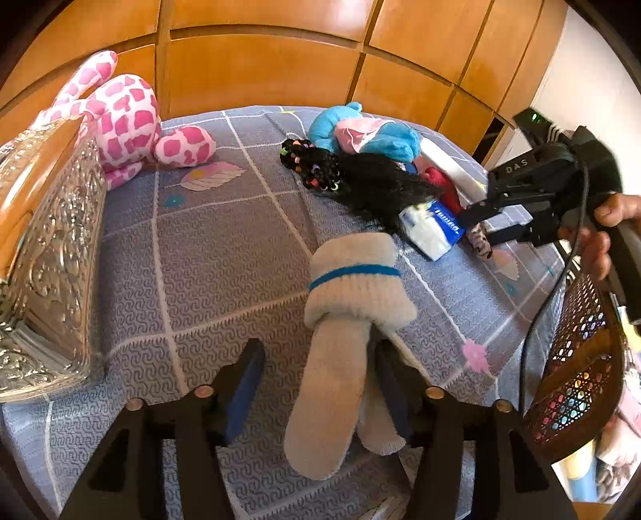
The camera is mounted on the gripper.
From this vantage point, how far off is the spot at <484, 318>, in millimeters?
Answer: 179 millimeters from the camera.
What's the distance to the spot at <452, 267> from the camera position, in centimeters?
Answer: It's 20.8 centimeters away.
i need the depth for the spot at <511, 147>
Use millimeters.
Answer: That's 754 millimeters.
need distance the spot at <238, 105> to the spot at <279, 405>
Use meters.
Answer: Just about 0.466 meters.
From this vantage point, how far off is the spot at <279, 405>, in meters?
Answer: Maybe 0.113 meters.
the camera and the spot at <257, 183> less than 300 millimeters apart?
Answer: Yes.
